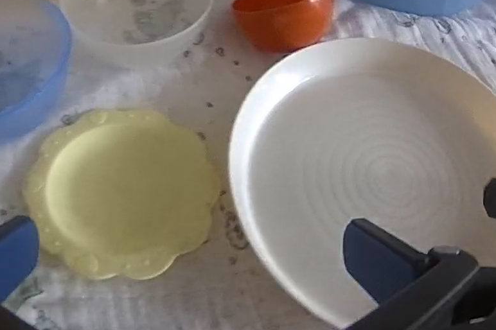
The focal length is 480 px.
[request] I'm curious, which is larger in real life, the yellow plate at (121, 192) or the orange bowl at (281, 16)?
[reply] the yellow plate
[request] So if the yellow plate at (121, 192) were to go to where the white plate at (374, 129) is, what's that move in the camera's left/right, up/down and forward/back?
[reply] 5.7 inches right, 1.2 inches up and 1.2 inches forward
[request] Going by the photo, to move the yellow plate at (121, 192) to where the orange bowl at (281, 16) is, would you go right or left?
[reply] right
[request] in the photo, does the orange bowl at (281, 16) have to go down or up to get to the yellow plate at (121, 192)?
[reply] down
